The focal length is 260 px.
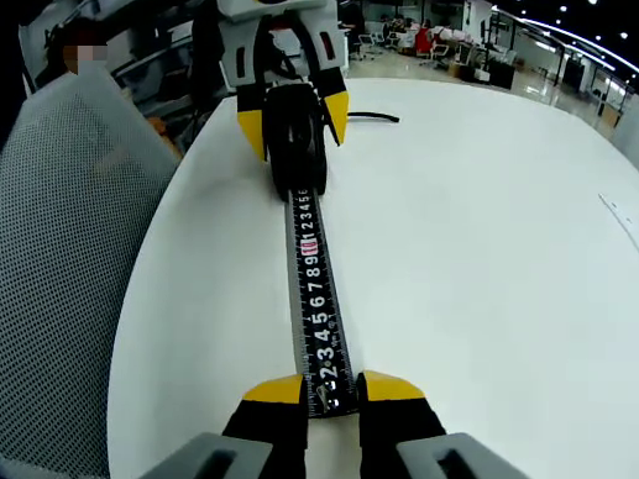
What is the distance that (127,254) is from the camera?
207mm

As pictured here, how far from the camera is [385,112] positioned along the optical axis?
35.1 cm

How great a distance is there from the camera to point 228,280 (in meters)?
0.173

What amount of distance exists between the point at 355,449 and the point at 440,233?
0.526ft

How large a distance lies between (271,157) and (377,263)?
0.393 ft

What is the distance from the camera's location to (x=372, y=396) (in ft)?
0.263

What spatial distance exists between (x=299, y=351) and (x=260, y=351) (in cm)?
2.3

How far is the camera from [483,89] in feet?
1.660

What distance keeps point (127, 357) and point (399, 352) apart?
18.3 cm

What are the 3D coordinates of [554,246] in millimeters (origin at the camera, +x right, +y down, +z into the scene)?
(214, 3, 167)

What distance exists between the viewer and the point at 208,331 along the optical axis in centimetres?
14.8

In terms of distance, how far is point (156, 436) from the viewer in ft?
0.327

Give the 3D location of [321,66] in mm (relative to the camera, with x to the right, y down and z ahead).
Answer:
(0, -137, 173)

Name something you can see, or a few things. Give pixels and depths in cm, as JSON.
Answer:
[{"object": "blade", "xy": [310, 280], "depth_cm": 15.2}]

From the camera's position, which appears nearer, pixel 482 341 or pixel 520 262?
pixel 482 341

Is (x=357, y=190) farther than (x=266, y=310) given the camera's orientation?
Yes

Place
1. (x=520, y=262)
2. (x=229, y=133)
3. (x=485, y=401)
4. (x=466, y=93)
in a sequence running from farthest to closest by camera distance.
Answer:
(x=466, y=93) → (x=229, y=133) → (x=520, y=262) → (x=485, y=401)

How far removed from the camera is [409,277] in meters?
0.163
